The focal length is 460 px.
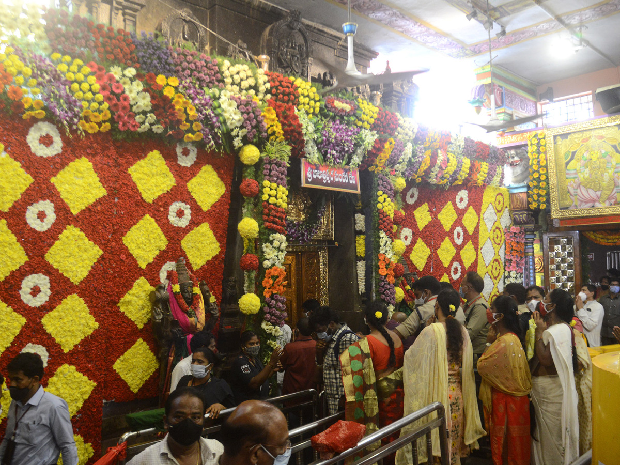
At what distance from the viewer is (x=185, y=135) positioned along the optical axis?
5531 mm

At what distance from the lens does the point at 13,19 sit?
4.34m

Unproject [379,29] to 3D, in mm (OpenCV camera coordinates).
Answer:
(1623, -4748, 10656)

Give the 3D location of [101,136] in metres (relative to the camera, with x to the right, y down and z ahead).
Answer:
(-2.32, -1.07, 5.09)

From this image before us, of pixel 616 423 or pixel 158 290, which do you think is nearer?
pixel 616 423

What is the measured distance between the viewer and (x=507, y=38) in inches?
472

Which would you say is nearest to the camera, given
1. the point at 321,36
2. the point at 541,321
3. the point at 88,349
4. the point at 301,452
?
the point at 301,452

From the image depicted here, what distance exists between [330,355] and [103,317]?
8.81 feet

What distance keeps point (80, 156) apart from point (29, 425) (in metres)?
2.92

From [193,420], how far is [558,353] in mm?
3145

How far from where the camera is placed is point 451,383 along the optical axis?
13.3 feet

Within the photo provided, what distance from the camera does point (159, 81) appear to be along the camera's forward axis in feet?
16.9

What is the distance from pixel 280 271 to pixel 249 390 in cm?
229

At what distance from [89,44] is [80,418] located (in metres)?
3.92

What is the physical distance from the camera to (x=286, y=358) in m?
4.29

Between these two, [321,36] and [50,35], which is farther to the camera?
[321,36]

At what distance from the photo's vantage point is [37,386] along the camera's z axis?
3.12m

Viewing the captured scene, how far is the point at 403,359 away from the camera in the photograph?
4.04 meters

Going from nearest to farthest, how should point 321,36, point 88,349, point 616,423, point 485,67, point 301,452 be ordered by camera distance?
1. point 616,423
2. point 301,452
3. point 88,349
4. point 321,36
5. point 485,67

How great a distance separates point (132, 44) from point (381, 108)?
416 centimetres

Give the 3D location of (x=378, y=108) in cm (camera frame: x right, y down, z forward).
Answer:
(115, -208, 764)

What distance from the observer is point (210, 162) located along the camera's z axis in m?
6.11

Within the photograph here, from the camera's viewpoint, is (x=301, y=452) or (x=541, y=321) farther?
(x=541, y=321)
